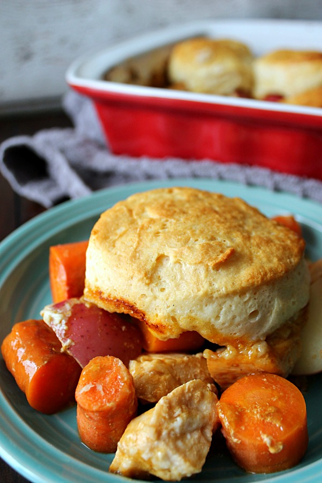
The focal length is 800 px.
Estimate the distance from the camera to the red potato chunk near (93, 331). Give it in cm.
27.4 cm
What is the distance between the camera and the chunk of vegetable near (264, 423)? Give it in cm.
24.3 cm
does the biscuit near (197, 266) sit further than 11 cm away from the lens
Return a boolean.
True
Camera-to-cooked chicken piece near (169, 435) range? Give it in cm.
23.7 cm
